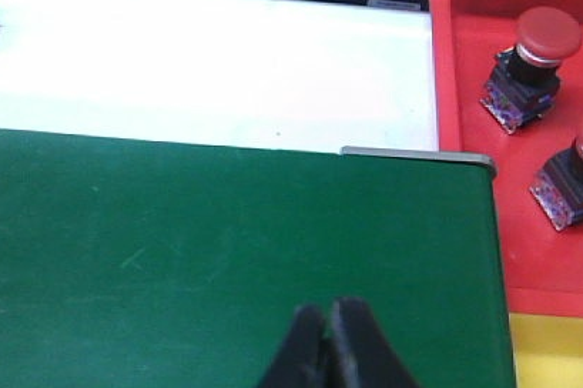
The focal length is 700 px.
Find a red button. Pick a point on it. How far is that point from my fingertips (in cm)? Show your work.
Where the fingertips would meet: pixel (341, 358), depth ≈ 11.7 cm
Red button: pixel (548, 32), depth ≈ 39.4 cm
Forward = object depth − fingertip depth = 39.4 − 11.7 = 27.7 cm
Right of the fingertips ≈ 12.3 cm
Down from the fingertips ≈ -10.7 cm
Total distance = √(forward² + right² + down²) = √(27.7² + 12.3² + (-10.7)²) = 32.1 cm
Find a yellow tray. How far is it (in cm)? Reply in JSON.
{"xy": [576, 364], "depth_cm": 37.1}
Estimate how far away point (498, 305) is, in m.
0.315
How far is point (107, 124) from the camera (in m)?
0.428
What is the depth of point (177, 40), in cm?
47.0
